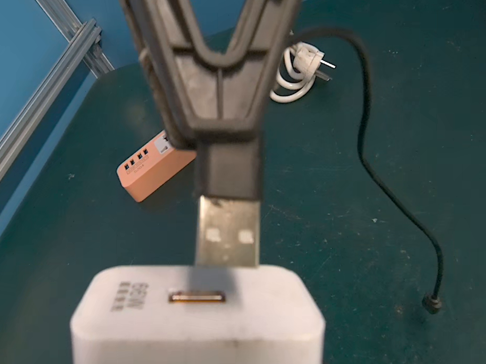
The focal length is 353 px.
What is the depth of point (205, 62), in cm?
6.4
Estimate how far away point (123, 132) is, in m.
0.56
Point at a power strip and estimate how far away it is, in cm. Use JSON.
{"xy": [152, 174], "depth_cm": 42.6}
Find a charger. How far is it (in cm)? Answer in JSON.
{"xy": [197, 352], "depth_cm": 6.3}
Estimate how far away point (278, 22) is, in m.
0.07
